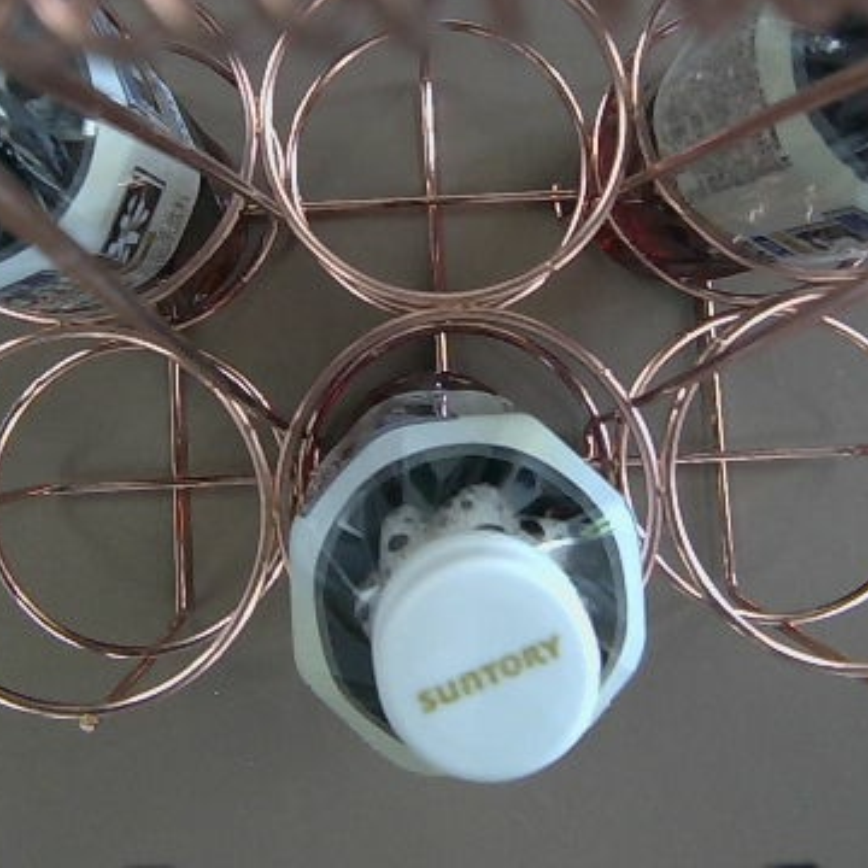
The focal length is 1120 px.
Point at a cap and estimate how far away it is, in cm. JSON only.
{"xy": [488, 661], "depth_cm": 14.7}
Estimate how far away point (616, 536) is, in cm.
18.6
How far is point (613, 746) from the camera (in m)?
0.360
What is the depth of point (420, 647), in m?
0.148
